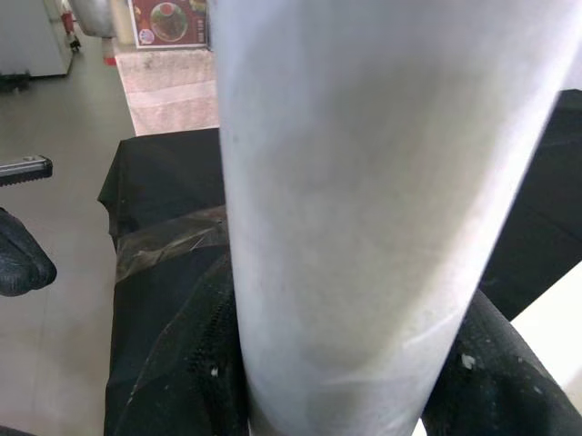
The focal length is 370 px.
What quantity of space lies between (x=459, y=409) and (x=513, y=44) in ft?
0.182

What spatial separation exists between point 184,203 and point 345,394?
35.4 centimetres

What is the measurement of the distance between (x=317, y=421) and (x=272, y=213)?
1.36 inches

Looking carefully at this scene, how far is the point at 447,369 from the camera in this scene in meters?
0.062

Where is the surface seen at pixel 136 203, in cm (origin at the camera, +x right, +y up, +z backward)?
(-16.1, 1.1, -38.3)

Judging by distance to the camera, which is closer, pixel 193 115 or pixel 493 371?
pixel 493 371

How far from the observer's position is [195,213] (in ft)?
1.229

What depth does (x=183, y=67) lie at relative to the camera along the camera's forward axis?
0.789m

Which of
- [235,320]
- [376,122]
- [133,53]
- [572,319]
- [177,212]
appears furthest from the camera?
[133,53]

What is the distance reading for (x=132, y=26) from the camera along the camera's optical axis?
2.470 feet

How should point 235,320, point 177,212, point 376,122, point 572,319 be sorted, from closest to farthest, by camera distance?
point 376,122 < point 235,320 < point 572,319 < point 177,212

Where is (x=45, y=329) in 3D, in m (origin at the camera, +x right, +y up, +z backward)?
(-0.573, -0.270, -0.858)

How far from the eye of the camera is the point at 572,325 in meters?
0.266

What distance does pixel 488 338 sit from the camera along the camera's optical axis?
0.062 metres

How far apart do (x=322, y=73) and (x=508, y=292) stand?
345 mm

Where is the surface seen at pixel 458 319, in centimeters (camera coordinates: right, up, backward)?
(2.7, -1.7, -5.9)

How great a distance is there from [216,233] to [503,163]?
316 mm

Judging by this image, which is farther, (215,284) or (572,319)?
(572,319)

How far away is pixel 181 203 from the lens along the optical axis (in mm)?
387

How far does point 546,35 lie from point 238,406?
0.068 meters

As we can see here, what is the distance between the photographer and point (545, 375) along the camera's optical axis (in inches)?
2.31

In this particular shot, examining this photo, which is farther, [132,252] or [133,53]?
[133,53]

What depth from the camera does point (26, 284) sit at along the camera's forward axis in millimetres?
156
